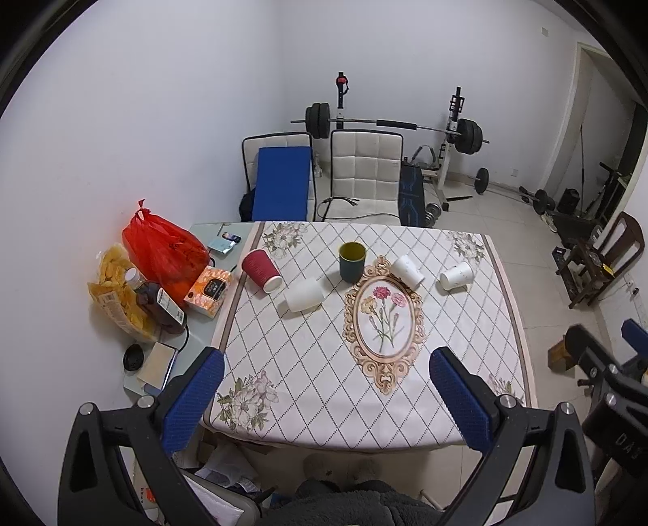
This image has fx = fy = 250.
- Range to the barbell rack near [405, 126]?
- 169 cm.
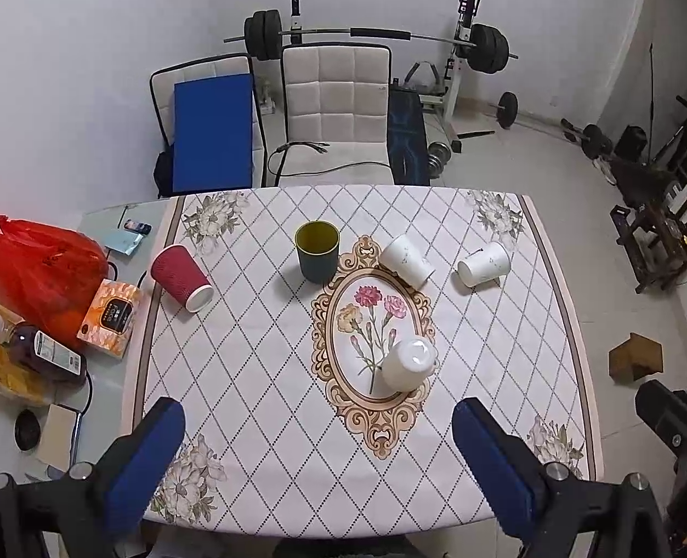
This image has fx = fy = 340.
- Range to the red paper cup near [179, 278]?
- 53 cm.
